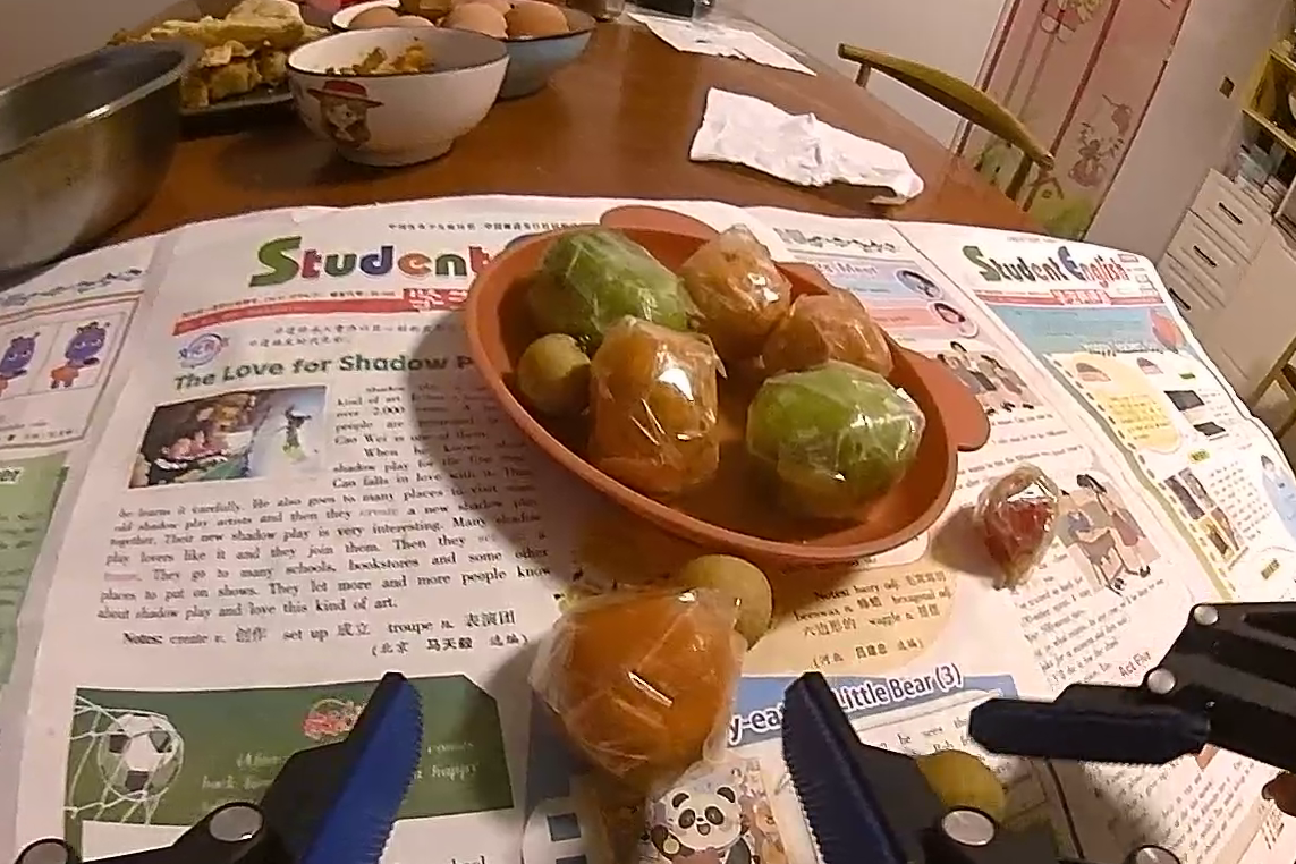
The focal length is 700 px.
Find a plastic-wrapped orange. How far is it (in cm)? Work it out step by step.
Position in the image: (640, 672)
Endpoints: (566, 730), (733, 620)
Apparent span = sqrt((733 - 566)^2 + (730 - 620)^2) = 200 px
True span: about 3.6 cm
Depth = focal length * true span / apparent span = 700 * 3.6 / 200 = 12.6 cm
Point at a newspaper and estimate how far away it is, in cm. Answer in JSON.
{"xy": [66, 549], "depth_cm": 15.0}
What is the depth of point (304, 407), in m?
0.193
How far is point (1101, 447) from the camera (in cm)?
25.4
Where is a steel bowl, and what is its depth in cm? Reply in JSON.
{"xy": [47, 160], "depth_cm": 18.3}
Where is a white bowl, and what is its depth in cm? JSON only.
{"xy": [381, 119], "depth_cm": 27.1}
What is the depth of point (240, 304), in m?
0.216
